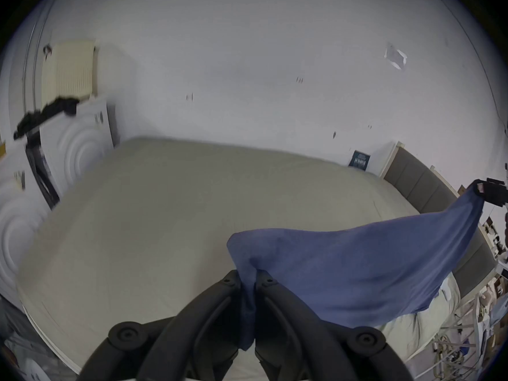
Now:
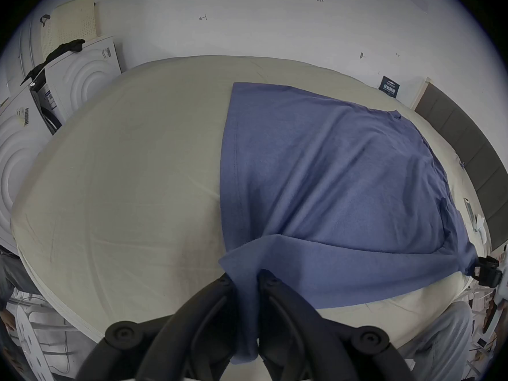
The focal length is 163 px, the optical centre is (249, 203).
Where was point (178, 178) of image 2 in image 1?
hidden
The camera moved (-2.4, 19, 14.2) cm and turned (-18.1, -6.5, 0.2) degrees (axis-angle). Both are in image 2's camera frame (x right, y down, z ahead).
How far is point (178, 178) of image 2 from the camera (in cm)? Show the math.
Match in image 1: hidden, so can't triangulate
Depth ≈ 17.8 cm
